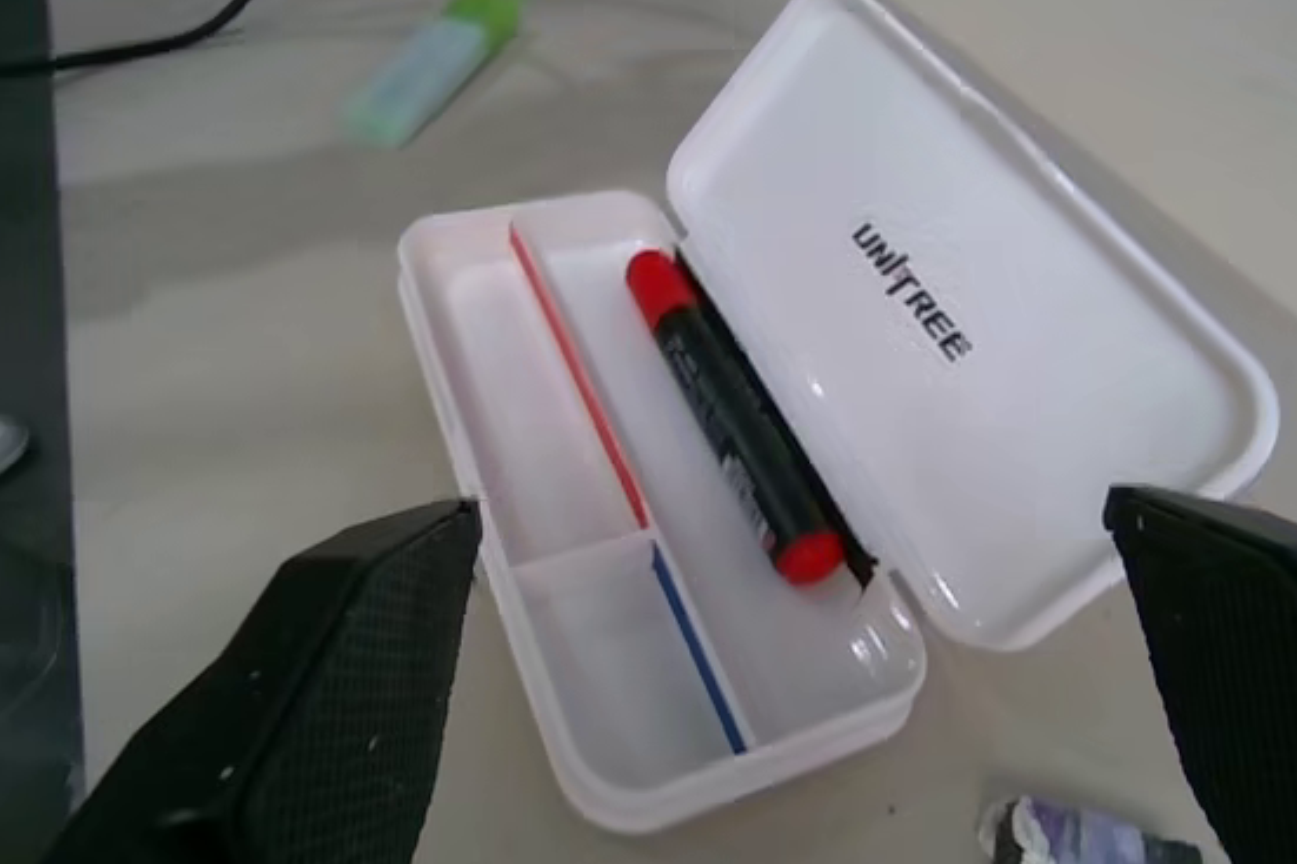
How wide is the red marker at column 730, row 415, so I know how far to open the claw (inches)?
approx. 0.6 in
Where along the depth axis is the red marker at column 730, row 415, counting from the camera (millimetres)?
approx. 240 mm
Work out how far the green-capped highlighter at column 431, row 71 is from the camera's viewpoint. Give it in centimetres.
approx. 37.4 cm
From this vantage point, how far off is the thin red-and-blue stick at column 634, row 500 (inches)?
approx. 9.3 in
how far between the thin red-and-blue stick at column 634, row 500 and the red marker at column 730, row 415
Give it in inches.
approx. 1.3 in
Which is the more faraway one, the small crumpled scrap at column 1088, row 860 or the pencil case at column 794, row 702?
the pencil case
